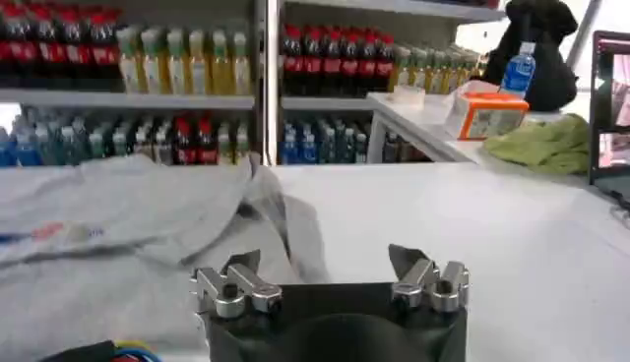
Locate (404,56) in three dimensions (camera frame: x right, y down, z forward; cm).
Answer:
(32.6, -49.8, 124.0)

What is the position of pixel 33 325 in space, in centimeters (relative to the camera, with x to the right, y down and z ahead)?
(-20.6, 10.0, 23.3)

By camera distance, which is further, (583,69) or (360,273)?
(583,69)

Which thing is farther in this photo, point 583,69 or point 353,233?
point 583,69

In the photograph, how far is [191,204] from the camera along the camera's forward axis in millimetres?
392

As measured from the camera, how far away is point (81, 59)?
1011 mm

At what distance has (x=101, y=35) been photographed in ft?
3.309

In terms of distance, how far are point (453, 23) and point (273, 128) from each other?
42.60 inches

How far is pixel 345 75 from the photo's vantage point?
48.27 inches

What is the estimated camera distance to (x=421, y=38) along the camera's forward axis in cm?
156.4

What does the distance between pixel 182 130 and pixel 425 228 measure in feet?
3.406

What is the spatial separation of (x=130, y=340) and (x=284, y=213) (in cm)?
20.2

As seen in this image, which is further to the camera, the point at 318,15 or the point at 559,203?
the point at 318,15

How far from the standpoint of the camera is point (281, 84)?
1073 millimetres

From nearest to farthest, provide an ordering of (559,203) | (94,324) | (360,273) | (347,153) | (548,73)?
(94,324)
(360,273)
(559,203)
(548,73)
(347,153)

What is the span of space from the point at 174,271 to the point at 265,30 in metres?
0.850

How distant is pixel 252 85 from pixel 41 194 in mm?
873

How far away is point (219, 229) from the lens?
1.150ft

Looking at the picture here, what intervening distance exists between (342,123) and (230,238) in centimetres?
113.5

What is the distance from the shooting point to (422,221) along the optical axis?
0.403 metres

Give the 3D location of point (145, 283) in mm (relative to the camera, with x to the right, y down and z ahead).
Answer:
(-148, 82, 275)

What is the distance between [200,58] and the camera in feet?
3.570

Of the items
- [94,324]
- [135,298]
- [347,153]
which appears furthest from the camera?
[347,153]
